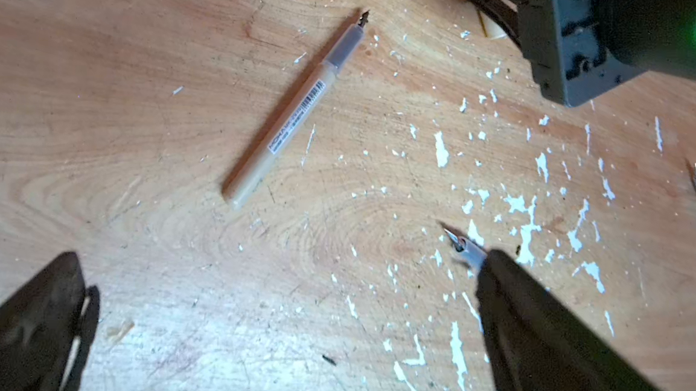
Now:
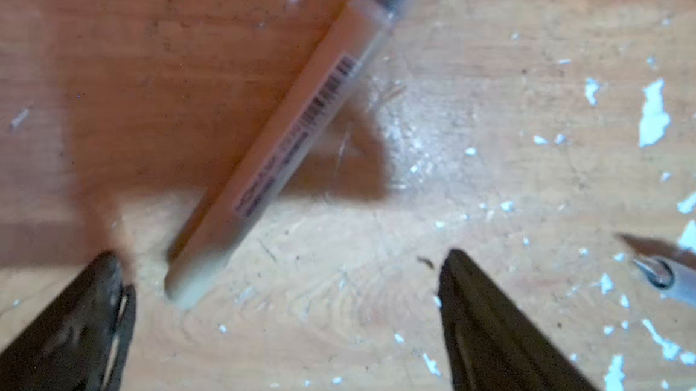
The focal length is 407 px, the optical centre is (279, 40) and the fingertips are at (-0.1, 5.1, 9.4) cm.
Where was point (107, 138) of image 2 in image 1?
[211, 109]
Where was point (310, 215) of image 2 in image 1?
[293, 175]
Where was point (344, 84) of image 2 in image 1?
[316, 95]
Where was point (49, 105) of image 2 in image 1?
[191, 87]
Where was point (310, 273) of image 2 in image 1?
[290, 215]
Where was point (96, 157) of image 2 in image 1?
[204, 118]
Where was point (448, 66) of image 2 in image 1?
[355, 105]
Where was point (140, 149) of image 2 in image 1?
[224, 118]
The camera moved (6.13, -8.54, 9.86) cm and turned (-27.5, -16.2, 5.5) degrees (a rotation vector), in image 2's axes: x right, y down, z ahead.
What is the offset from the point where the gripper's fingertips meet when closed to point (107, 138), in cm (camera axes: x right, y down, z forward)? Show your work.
In image 1: (211, 109)
Lens distortion: small
Without the rotation = (211, 109) rotated by (27.5, 16.2, -5.5) degrees = (326, -91)
Shift in y = -91 - 138 = -229 px
Pixels from centre = -91 - 40 = -131 px
Depth = (focal length * move down - pixels from centre * move ahead) / shift = (407 * (-8.54) - (-131) * 9.86) / (-229) = (-3475.78 - (-1291.66)) / (-229) = -2184.12 / (-229) = 9.5 cm
Right of the camera = (x - centre x) * depth / focal length = (107 - 279) * 9.5 / 407 = -4.0 cm
Down from the camera = (y - centre y) * depth / focal length = (138 - 40) * 9.5 / 407 = 2.3 cm
Offset = (right, down, depth) - fingertips = (-4.0, 2.3, 9.5) - (-0.1, 5.1, 9.4) = (-3.9, -2.8, 0.1) cm
Is that point where the fingertips would close? no
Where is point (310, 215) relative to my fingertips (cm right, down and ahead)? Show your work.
In image 1: (293, 175)
Lens distortion: small
Without the rotation = (293, 175) rotated by (27.5, 16.2, -5.5) degrees = (415, -33)
Shift in y = -33 - 215 = -248 px
Pixels from centre = -33 - 40 = -73 px
Depth = (focal length * move down - pixels from centre * move ahead) / shift = (407 * (-8.54) - (-73) * 9.86) / (-248) = (-3475.78 - (-719.78)) / (-248) = -2756 / (-248) = 11.1 cm
Right of the camera ~ 0.8 cm
Down from the camera ~ 4.5 cm
Offset = (right, down, depth) - fingertips = (0.8, 4.5, 11.1) - (-0.1, 5.1, 9.4) = (0.9, -0.6, 1.7) cm
Is that point where the fingertips would close? no
